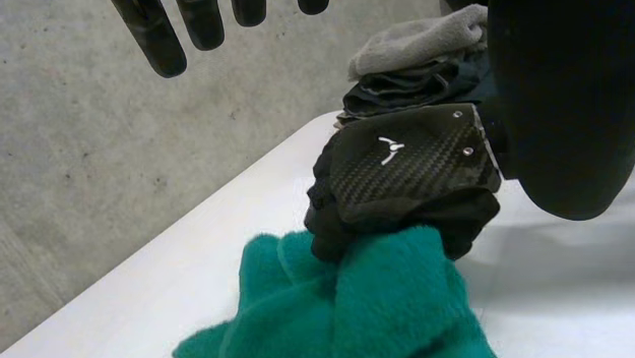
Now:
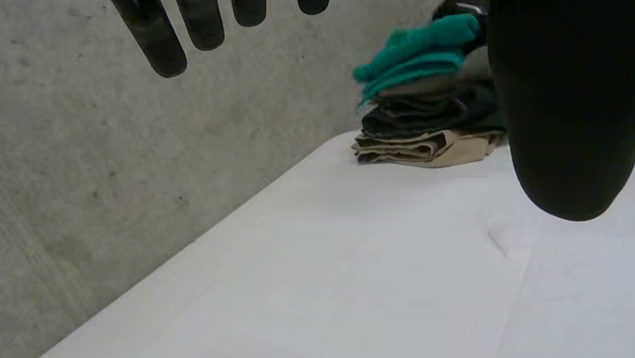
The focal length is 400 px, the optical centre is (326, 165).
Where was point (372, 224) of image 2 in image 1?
hidden
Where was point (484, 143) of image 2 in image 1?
hidden
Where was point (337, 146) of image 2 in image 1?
[319, 126]
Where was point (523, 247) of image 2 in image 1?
[505, 220]
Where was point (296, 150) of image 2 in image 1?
[277, 130]
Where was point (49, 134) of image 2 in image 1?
[14, 114]
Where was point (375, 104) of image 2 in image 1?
[355, 81]
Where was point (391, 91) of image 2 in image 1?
[372, 67]
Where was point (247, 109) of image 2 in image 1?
[226, 88]
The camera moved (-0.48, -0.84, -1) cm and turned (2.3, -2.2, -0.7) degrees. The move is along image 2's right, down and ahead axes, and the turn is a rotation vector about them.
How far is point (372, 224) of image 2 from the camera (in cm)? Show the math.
Same point in image 1: hidden, so can't triangulate
Depth ≈ 50.3 cm
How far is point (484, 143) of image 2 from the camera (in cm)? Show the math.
Same point in image 1: hidden, so can't triangulate
Depth ≈ 56.4 cm
